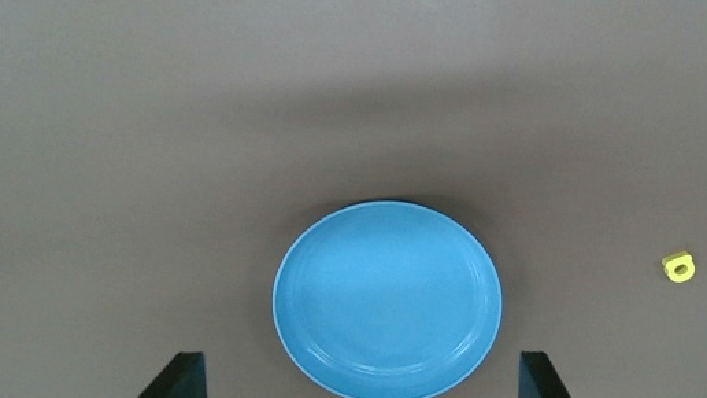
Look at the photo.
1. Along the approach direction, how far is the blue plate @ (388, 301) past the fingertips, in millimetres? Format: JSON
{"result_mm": 305}
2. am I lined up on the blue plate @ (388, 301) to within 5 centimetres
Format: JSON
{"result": false}
